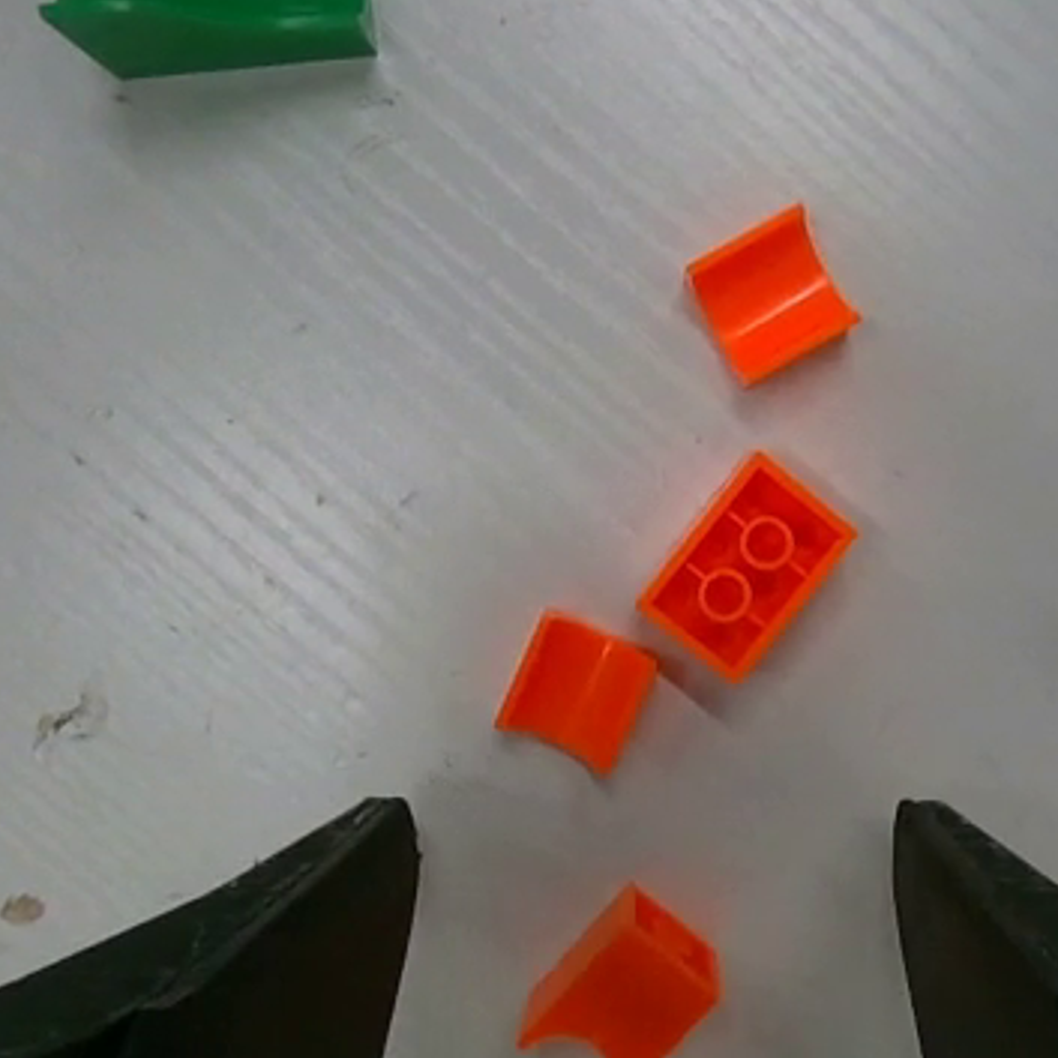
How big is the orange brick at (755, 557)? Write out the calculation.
Actual size ≈ 2.3 cm
Edge pixels: (687, 647), (807, 490)
Apparent size = √((807 - 687)² + (647 - 490)²) = 198 px
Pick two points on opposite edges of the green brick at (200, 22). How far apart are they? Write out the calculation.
Actual size ≈ 3.5 cm
Edge pixels: (49, 22), (373, 22)
Apparent size = 373 - 49 = 324 px
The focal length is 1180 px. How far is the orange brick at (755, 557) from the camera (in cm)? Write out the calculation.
Distance from the camera = focal length · actual size / apparent size = 1180 · 2.3 / 198 = 13.7 cm
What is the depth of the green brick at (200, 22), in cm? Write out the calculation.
Distance from the camera = focal length · actual size / apparent size = 1180 · 3.5 / 324 = 12.7 cm
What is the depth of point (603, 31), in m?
0.142
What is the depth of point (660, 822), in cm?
15.9
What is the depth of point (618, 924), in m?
0.152
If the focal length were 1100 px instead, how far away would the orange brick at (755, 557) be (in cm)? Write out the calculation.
Distance from the camera = focal length · actual size / apparent size = 1100 · 2.3 / 198 = 12.8 cm
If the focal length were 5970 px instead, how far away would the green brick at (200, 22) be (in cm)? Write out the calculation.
Distance from the camera = focal length · actual size / apparent size = 5970 · 3.5 / 324 = 64.5 cm
